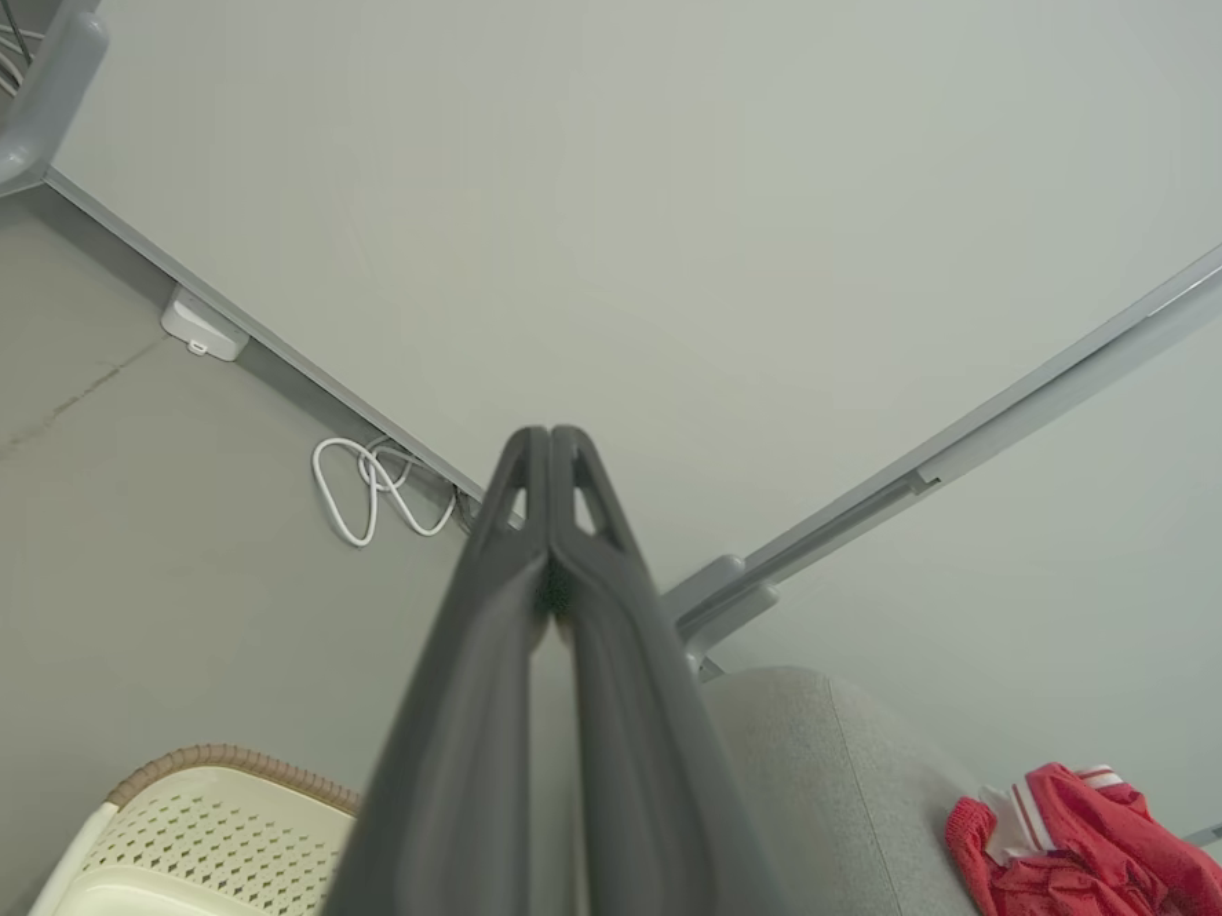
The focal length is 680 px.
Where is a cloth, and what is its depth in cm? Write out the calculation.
Location: (1068, 851)
Edge pixels: (945, 840), (1179, 840)
Span in pixels = 1179 - 945 = 234 px
Actual span: about 16.2 cm
Distance from the camera = focal length * actual span / span in pixels = 680 * 16.2 / 234 = 47.1 cm
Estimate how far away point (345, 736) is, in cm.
61.8
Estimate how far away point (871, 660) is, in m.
1.02
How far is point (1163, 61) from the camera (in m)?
0.60
